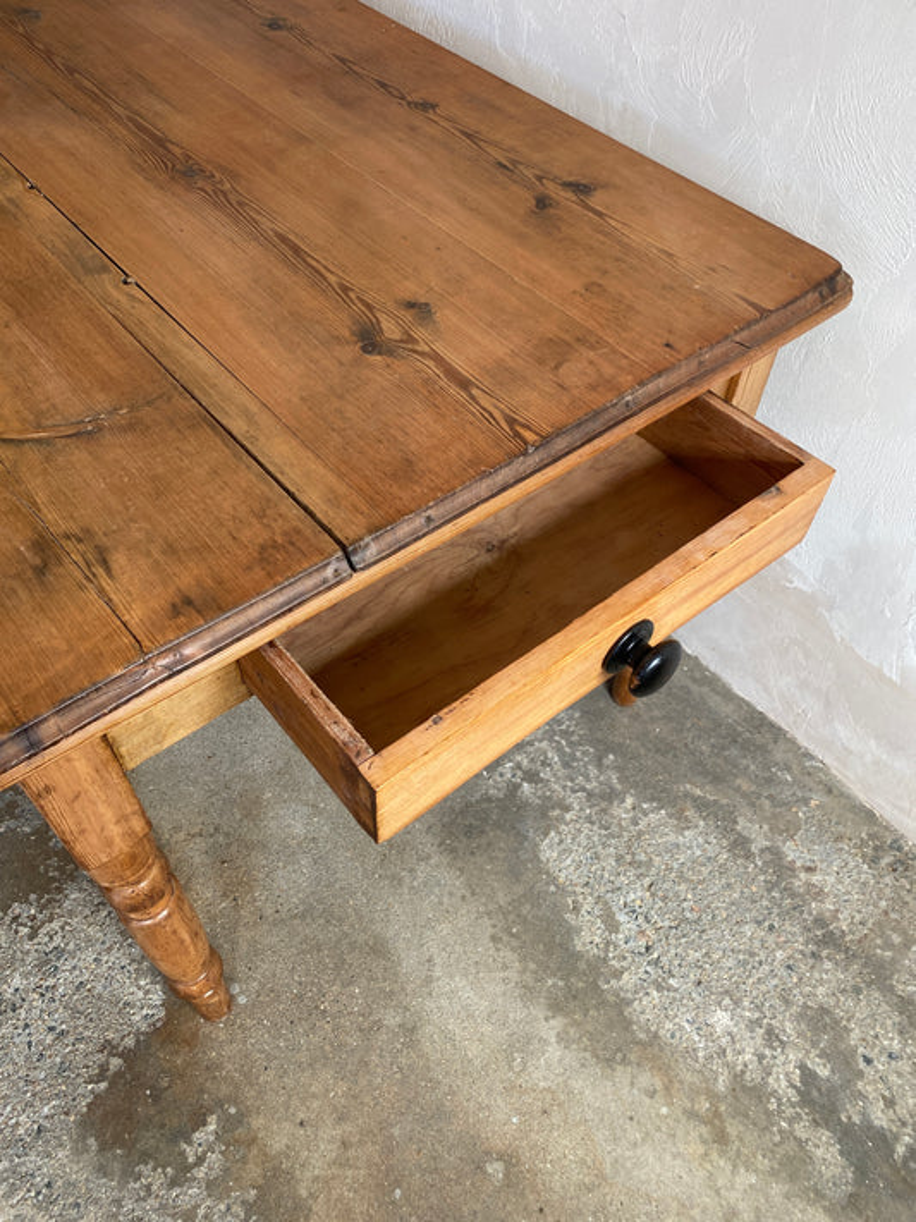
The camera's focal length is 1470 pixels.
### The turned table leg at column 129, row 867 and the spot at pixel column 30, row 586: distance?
0.41 metres

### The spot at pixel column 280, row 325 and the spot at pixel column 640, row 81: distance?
0.68 metres

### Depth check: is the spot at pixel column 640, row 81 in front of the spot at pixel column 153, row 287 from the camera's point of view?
no

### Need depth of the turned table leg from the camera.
1.70 metres

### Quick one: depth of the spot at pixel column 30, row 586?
1.45 metres

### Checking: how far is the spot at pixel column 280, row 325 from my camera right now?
1.70 metres

